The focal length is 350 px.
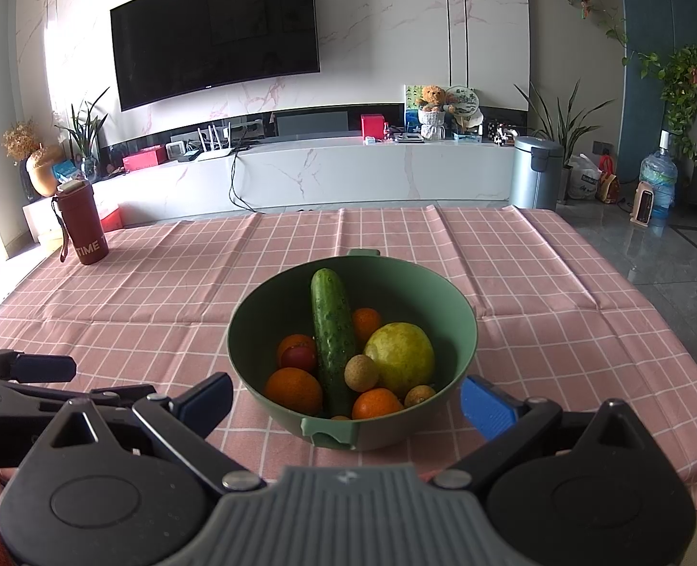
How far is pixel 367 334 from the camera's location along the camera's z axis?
0.320 metres

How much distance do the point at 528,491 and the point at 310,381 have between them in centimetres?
22.7

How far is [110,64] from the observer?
1.498 meters

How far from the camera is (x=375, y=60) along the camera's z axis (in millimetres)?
1631

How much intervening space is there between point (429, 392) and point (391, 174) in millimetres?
1618

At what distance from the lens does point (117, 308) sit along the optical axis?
437 mm

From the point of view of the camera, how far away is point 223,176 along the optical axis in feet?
5.704

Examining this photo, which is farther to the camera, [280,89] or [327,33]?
[280,89]

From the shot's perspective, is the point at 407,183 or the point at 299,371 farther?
the point at 407,183

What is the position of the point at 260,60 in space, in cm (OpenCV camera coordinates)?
(-44.7, -113.7, 154.1)

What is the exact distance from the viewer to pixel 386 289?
0.353m

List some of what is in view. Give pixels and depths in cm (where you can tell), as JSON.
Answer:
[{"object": "floor", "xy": [679, 246]}, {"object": "green bowl", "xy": [459, 322], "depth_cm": 28.9}, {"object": "cucumber", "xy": [331, 332], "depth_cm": 29.3}, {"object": "oranges", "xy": [292, 391], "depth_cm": 25.5}]

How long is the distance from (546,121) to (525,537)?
7.366 ft

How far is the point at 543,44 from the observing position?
1.512 meters

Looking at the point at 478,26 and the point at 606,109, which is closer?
the point at 478,26

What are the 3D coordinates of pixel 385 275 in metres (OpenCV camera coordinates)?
(0.036, -0.008, 0.350)

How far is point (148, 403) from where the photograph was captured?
80mm

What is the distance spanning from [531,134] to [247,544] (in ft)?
7.108
